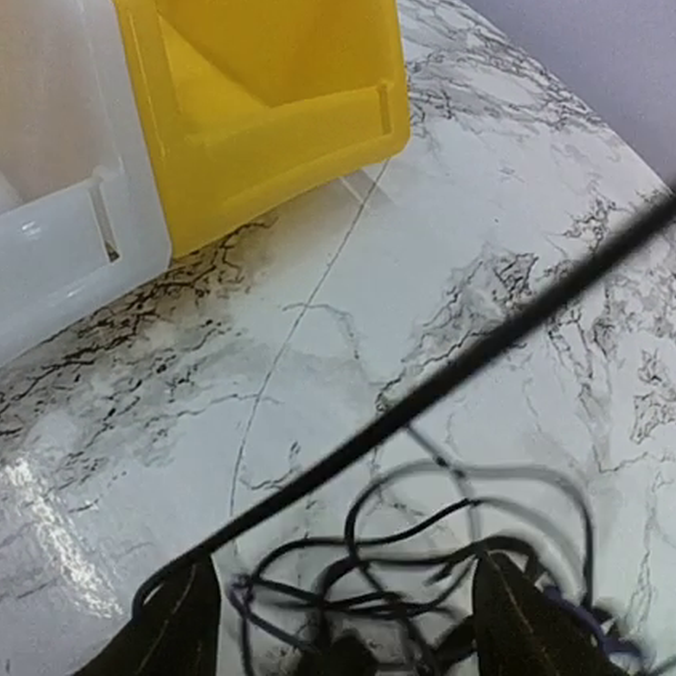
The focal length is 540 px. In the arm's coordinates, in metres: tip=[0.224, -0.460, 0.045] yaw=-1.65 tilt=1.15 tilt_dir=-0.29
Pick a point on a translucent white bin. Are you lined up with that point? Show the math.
Translucent white bin: at (15, 60)
Spot straight below the gripper: (285, 602)
Offset right in the picture ≈ -0.102 m
Offset up in the picture ≈ 0.107 m
Picture right, in the arm's axes = (cos(yaw), sin(yaw)) = (cos(-1.65), sin(-1.65)) = (-0.079, -0.997)
Picture up, in the arm's axes = (-sin(yaw), cos(yaw)) = (0.997, -0.079)
Move = offset right × picture right + offset up × picture up = -0.102 × (-0.079, -0.997) + 0.107 × (0.997, -0.079) = (0.115, 0.093) m
Target = tip + move = (0.224, -0.460) + (0.115, 0.093) = (0.339, -0.367) m
Distance to move = √(0.115² + 0.093²) = 0.148 m
Lined up (within 0.02 m)? 0.148 ≥ 0.02, so no
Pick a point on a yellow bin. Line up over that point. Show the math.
Yellow bin: at (263, 42)
Spot straight below the gripper: (285, 602)
Offset right in the picture ≈ -0.035 m
Offset up in the picture ≈ 0.208 m
Picture right, in the arm's axes = (cos(yaw), sin(yaw)) = (cos(-1.65), sin(-1.65)) = (-0.079, -0.997)
Picture up, in the arm's axes = (-sin(yaw), cos(yaw)) = (0.997, -0.079)
Move = offset right × picture right + offset up × picture up = -0.035 × (-0.079, -0.997) + 0.208 × (0.997, -0.079) = (0.210, 0.018) m
Target = tip + move = (0.224, -0.460) + (0.210, 0.018) = (0.434, -0.442) m
Distance to move = √(0.210² + 0.018²) = 0.211 m
Lined up before moving (within 0.02 m)? 0.211 ≥ 0.02, so no
